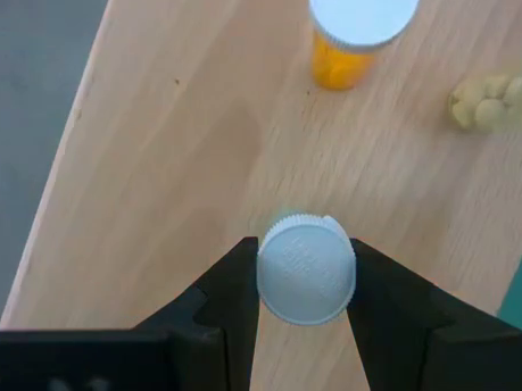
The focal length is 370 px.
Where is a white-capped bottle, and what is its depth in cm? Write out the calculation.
Position in the image: (306, 269)
Edge pixels: (307, 214), (307, 324)
Size in the image = 324 - 214 = 110 px
Physical size: about 2.8 cm
Depth = focal length * physical size / size in the image = 370 * 2.8 / 110 = 9.4 cm
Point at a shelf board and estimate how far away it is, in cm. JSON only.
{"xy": [185, 186], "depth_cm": 17.5}
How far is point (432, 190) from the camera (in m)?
0.166
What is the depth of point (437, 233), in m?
0.167
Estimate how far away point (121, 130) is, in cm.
17.6
